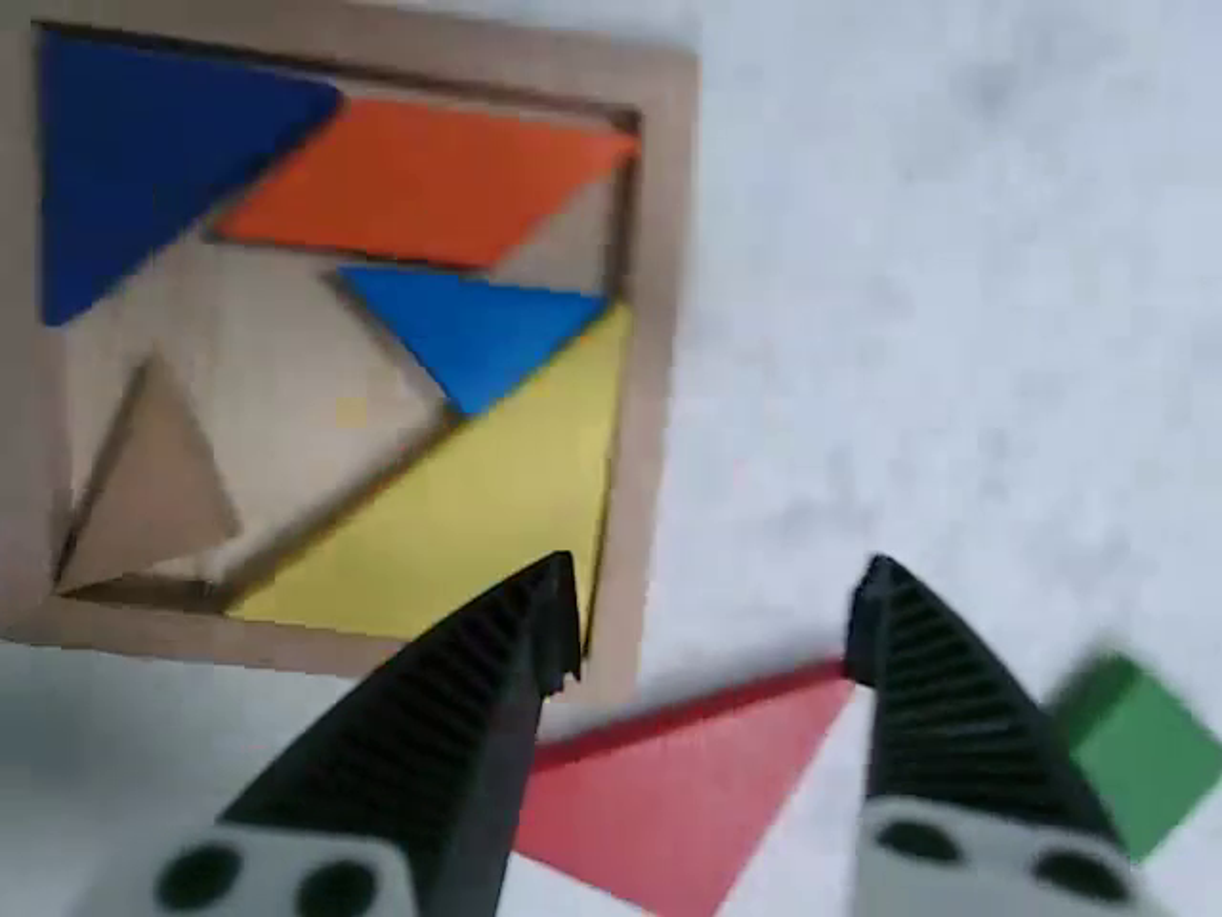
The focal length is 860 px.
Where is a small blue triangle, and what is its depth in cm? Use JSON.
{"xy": [482, 335], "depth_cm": 16.1}
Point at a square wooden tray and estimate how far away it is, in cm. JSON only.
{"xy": [642, 86], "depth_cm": 15.7}
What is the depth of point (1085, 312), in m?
0.17
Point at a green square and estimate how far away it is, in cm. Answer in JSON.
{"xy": [1152, 763], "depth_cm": 19.1}
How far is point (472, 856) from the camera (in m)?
0.09
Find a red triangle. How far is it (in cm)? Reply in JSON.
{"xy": [655, 807], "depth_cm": 18.0}
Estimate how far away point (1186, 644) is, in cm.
19.5
